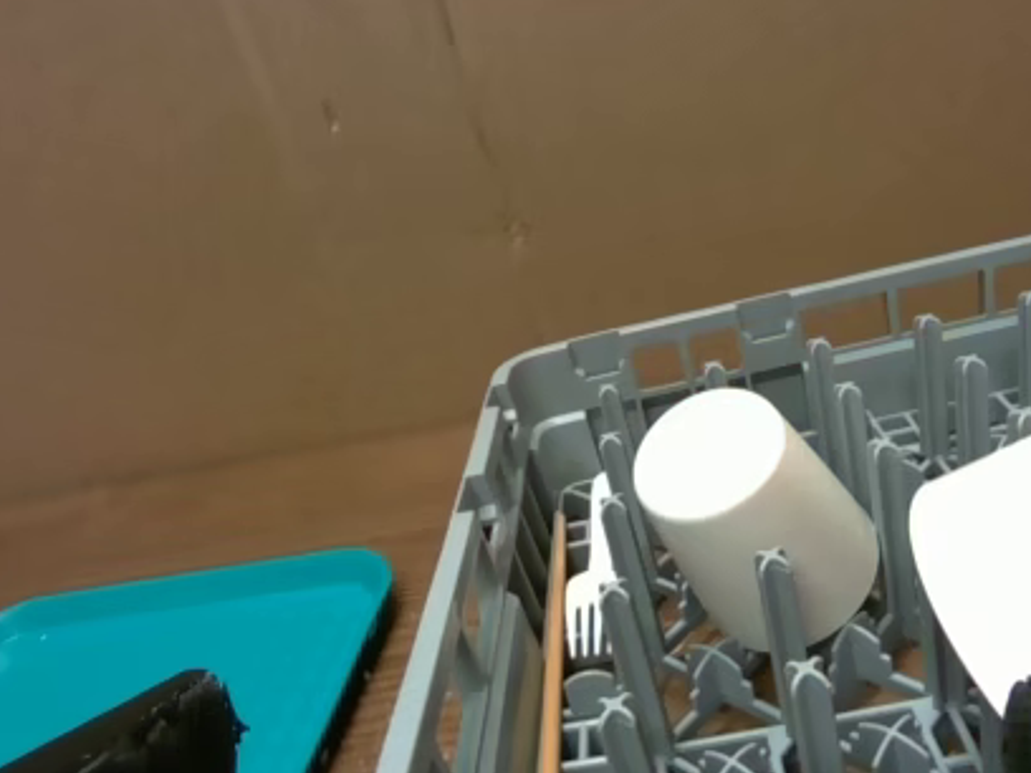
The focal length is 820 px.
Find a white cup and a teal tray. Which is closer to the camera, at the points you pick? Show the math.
White cup: at (739, 493), depth ≈ 27.5 cm
Teal tray: at (274, 622), depth ≈ 46.1 cm
Comparison: 27.5 < 46.1
Answer: white cup
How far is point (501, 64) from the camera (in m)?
0.537
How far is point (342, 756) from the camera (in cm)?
35.8
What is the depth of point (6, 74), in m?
0.568
